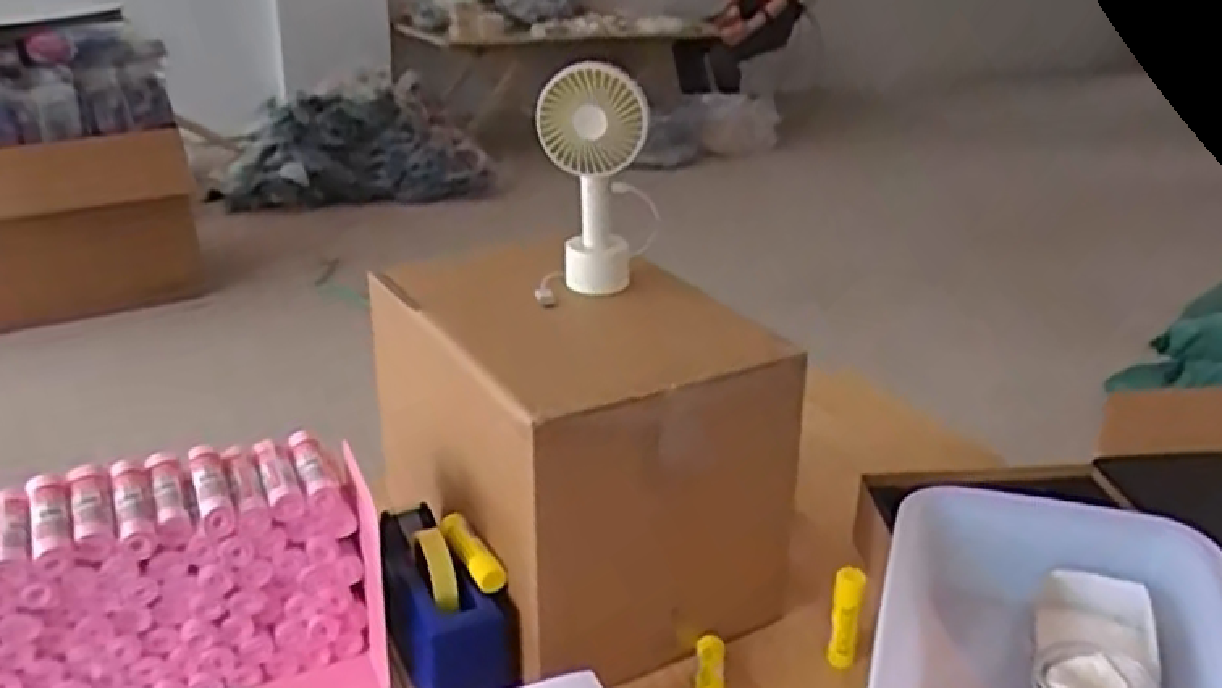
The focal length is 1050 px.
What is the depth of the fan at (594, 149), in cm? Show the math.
Edge pixels: (582, 61), (625, 289)
True size ≈ 22.3 cm
Size in the image = √((625 − 582)² + (289 − 61)²) = 232 px
Depth = focal length × true size ÷ size in the image = 1050 × 22.3 ÷ 232 = 100.9 cm
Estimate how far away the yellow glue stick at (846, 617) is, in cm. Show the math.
Edge pixels: (852, 565), (836, 669)
True size ≈ 9.6 cm
Size in the image = √((852 − 836)² + (669 − 565)²) = 105 px
Depth = focal length × true size ÷ size in the image = 1050 × 9.6 ÷ 105 = 96.0 cm
